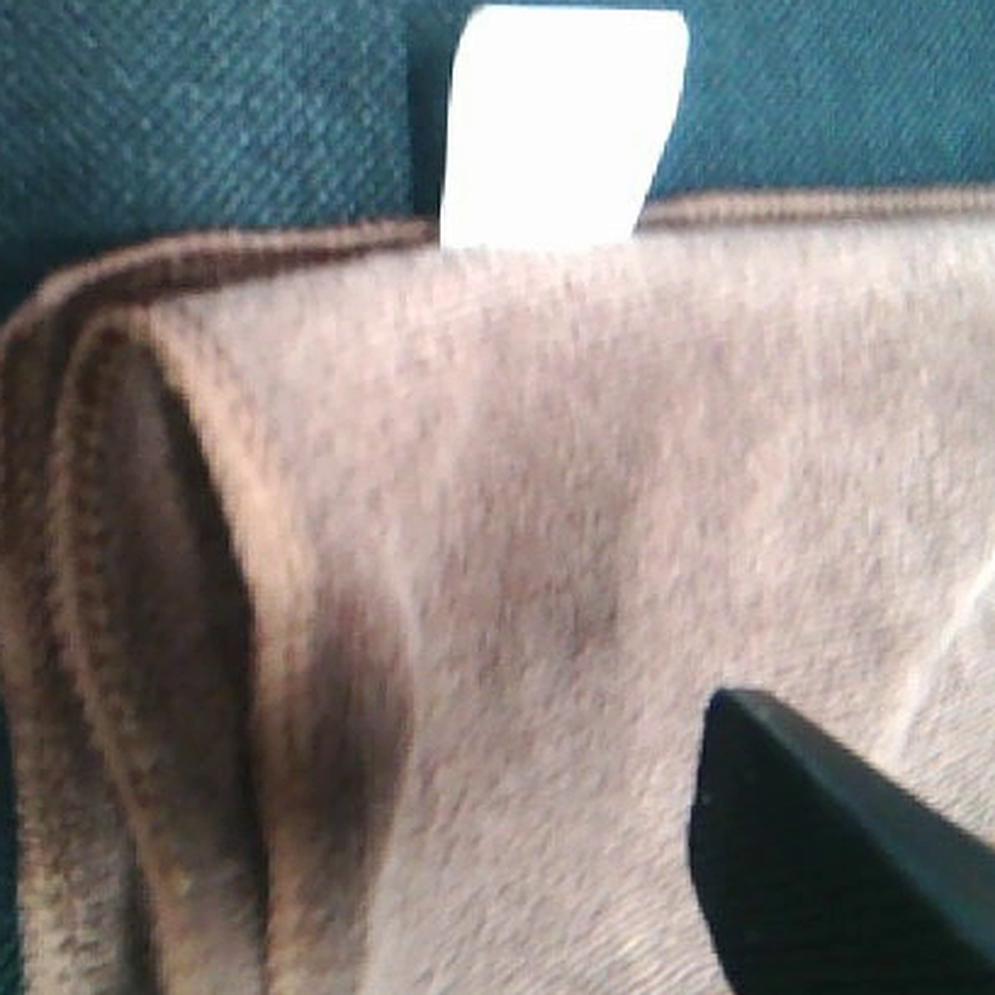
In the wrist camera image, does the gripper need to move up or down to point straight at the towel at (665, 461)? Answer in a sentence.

In this camera frame, the fingers aim at the towel at (665, 461) once they move up.

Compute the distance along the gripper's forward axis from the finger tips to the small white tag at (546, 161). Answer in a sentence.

The forward offset of the small white tag at (546, 161) from the gripper's fingertips along the approach axis is 2 inches.

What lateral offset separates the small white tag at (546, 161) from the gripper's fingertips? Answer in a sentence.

The lateral offset of the small white tag at (546, 161) from the gripper fingertips is 1 inch right.

